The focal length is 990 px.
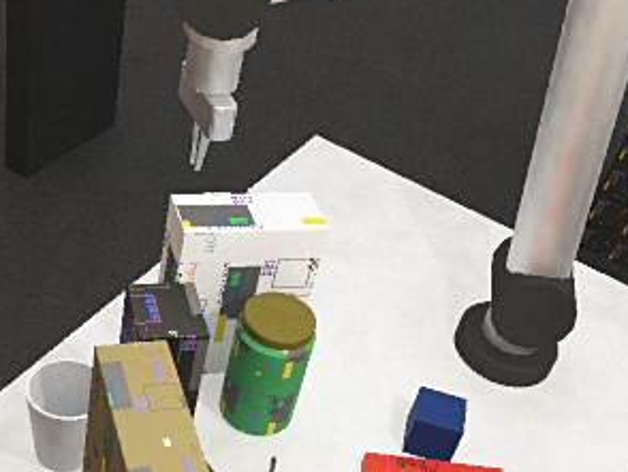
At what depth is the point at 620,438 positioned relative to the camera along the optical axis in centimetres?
122.2

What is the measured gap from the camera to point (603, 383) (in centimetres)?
130.0

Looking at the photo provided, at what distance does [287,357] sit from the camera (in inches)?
40.07

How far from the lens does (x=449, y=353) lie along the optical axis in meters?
1.280

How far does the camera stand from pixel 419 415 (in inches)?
43.24

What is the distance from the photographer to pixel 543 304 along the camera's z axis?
1181 mm

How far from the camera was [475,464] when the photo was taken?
113.4 cm

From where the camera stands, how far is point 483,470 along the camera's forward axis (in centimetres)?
109.9
